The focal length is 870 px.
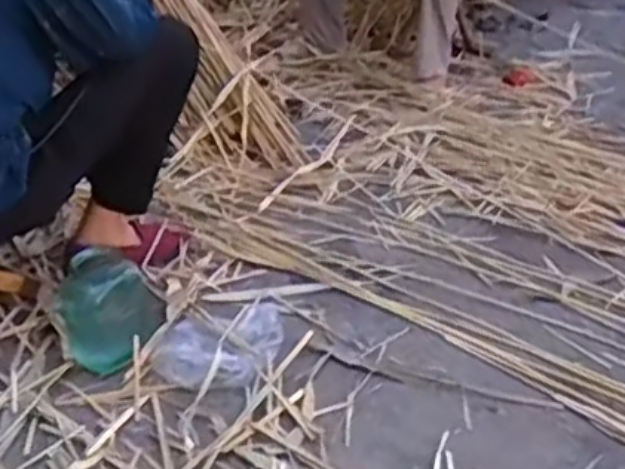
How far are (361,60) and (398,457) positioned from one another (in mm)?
1062

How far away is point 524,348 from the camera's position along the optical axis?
49.46 inches

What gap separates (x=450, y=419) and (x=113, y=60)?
676 mm

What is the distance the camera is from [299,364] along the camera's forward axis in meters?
1.234

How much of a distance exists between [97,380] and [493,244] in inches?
26.42

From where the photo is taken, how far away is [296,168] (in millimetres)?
1652

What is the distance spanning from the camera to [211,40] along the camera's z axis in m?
1.790

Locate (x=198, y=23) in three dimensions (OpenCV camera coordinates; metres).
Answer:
(-0.231, -0.427, 1.770)

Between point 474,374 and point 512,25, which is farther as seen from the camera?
point 512,25

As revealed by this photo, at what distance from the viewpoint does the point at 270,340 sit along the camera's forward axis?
4.116 ft

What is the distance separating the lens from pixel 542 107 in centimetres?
178.1

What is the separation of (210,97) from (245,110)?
77 millimetres

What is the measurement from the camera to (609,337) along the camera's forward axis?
128.0 centimetres

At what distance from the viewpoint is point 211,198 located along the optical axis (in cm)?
160.2

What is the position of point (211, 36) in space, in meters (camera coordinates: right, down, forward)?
(-0.206, -0.405, 1.791)

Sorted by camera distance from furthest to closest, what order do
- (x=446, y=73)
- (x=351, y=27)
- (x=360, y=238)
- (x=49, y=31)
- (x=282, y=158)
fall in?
1. (x=351, y=27)
2. (x=446, y=73)
3. (x=282, y=158)
4. (x=360, y=238)
5. (x=49, y=31)

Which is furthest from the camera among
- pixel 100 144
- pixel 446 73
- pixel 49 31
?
pixel 446 73

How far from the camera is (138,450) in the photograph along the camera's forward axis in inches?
43.10

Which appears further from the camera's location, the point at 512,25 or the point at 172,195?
the point at 512,25

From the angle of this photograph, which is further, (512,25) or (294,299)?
(512,25)

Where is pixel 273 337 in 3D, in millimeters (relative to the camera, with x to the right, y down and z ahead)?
(-55, 148, 1259)

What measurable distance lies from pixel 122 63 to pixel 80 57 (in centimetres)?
5.7

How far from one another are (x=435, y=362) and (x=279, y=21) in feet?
3.751
